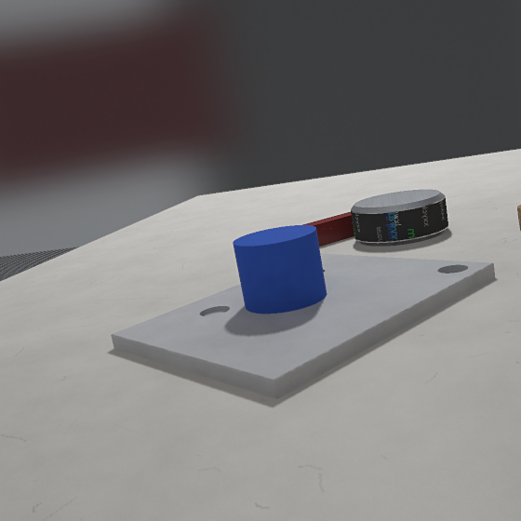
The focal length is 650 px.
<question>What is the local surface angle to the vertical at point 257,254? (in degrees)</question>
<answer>0 deg</answer>
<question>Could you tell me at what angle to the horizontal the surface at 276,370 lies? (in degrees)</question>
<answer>0 deg</answer>
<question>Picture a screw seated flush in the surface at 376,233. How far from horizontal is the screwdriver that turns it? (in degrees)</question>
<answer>0 deg</answer>
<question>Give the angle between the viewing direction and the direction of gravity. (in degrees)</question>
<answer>78 deg</answer>
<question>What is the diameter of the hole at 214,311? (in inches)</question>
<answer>0.8 inches</answer>
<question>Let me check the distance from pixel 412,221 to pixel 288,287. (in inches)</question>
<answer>7.8 inches</answer>
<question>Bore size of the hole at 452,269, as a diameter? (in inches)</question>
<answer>0.8 inches</answer>
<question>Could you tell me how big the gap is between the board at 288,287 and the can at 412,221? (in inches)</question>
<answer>2.2 inches</answer>
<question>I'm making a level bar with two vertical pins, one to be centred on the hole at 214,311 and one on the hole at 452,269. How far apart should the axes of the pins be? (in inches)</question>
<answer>6.3 inches</answer>
